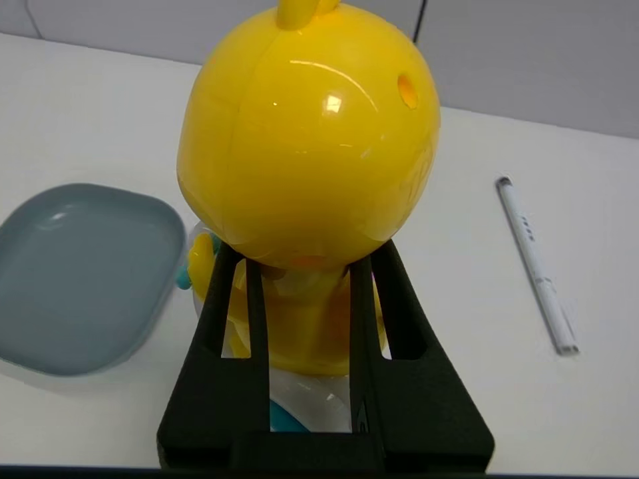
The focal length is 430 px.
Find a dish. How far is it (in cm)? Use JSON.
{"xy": [66, 278], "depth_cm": 29.7}
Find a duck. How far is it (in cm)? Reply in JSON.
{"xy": [307, 132], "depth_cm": 7.7}
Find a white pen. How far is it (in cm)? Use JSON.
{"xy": [536, 265], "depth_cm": 28.9}
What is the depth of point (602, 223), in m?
0.315
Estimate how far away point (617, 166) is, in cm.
34.8
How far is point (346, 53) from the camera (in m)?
0.079
